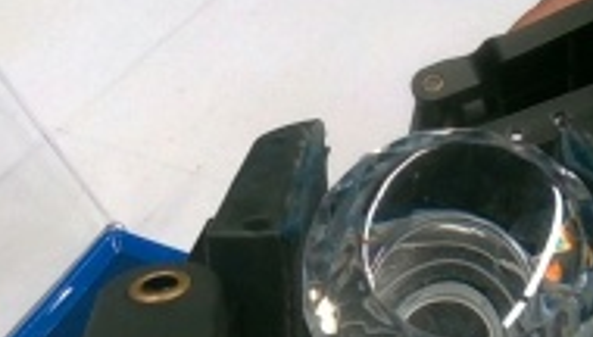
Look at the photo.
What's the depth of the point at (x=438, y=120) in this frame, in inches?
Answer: Roughly 6.0 inches
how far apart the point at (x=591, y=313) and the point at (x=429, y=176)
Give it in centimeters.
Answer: Roughly 2.9 centimeters
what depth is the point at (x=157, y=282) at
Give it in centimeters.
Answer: Roughly 8.1 centimeters
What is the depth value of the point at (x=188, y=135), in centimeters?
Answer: Roughly 33.1 centimeters
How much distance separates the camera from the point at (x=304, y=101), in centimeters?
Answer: Roughly 34.9 centimeters
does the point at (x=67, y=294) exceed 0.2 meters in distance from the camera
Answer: Yes
